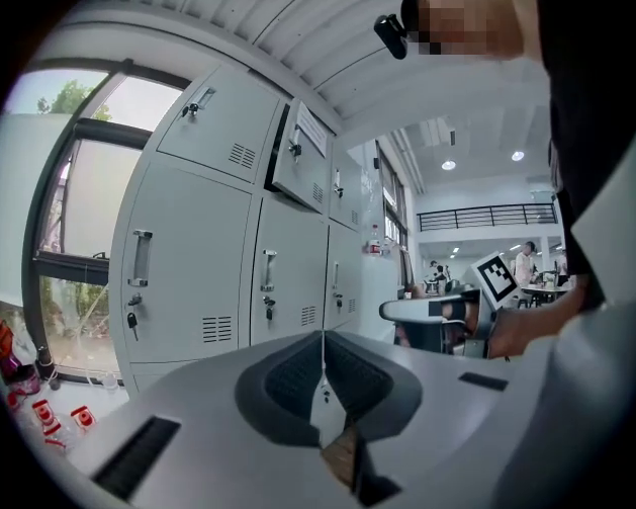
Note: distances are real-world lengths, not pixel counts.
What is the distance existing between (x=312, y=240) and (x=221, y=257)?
0.302 metres

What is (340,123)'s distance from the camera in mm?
1426

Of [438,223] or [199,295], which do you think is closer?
[199,295]

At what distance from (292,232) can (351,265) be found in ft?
1.186

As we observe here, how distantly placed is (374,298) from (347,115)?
6.508 feet

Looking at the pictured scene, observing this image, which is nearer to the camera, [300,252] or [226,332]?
[226,332]

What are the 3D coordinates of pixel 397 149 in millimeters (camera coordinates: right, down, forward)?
(2461, -3274, 3846)

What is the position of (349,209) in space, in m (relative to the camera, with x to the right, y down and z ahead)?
(0.155, -0.222, 0.731)

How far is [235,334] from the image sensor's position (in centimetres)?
32.6

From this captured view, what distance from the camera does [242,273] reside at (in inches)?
13.96

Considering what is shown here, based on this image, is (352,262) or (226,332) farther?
(352,262)

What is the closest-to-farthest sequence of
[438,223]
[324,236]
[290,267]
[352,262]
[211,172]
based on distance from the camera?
1. [211,172]
2. [290,267]
3. [324,236]
4. [352,262]
5. [438,223]

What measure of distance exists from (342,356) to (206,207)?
38.2 centimetres

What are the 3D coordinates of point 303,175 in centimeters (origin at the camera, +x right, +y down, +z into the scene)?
(-4.8, -26.5, 47.6)

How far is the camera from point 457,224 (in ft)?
13.256

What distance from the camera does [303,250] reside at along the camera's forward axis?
0.503 meters

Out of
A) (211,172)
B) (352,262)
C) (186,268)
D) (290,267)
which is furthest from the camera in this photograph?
(352,262)

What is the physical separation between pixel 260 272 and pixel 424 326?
0.371m

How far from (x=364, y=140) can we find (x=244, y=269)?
6.154 feet

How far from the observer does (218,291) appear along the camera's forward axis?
310mm

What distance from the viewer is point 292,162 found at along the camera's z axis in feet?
1.402

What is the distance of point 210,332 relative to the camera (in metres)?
0.285

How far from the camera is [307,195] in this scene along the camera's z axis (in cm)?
49.8
